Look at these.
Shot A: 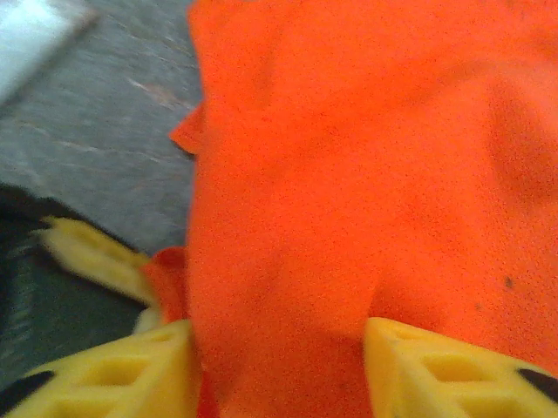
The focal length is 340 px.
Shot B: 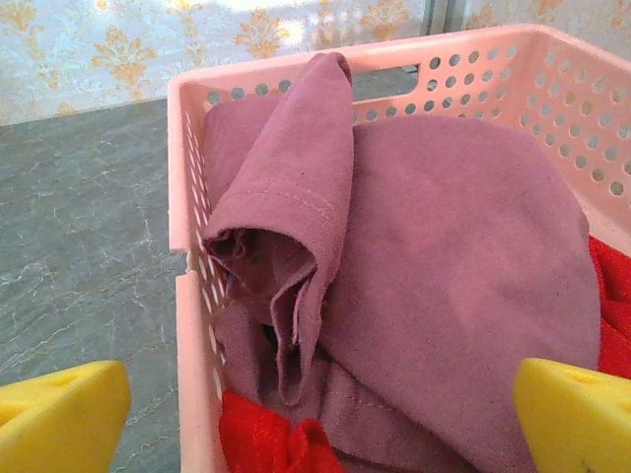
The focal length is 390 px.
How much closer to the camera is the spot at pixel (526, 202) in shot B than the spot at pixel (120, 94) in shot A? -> 6.1cm
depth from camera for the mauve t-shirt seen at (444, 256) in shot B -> 13.5cm
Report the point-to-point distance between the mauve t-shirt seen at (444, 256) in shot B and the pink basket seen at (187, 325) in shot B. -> 8.7cm
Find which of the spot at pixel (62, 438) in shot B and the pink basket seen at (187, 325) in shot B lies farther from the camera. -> the pink basket seen at (187, 325) in shot B
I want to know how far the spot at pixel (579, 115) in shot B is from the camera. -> 23.4cm
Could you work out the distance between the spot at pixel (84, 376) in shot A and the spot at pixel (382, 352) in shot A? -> 6.3cm
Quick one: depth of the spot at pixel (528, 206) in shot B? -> 14.5cm
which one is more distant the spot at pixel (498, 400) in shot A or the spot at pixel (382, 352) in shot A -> the spot at pixel (382, 352) in shot A
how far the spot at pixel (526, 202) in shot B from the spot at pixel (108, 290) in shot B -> 21.7cm
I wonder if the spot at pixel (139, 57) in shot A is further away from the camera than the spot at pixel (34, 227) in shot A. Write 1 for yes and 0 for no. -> 1
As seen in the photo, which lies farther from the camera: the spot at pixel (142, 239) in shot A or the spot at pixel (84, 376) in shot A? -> the spot at pixel (142, 239) in shot A
